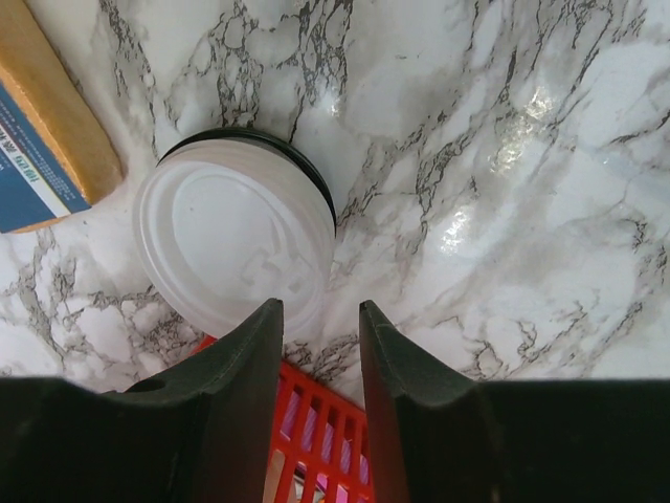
Query: Along the direction of approach, how far does the blue label lie ahead of the tips? No need to be exact. Reply in plain English.
Result: Along the tool axis, the blue label sits beyond the tool tip by 7 centimeters.
Query: Tell me the sideways offset of the round white plastic lid relative to the end effector. No need to be exact. Reply in plain English.
Result: The sideways correction needed to align the end effector with the round white plastic lid is 4 centimeters to the left.
Query: Side offset from my fingertips to the blue label? No need to be exact. Reply in plain English.
Result: The sideways correction needed to align the end effector with the blue label is 14 centimeters to the left.
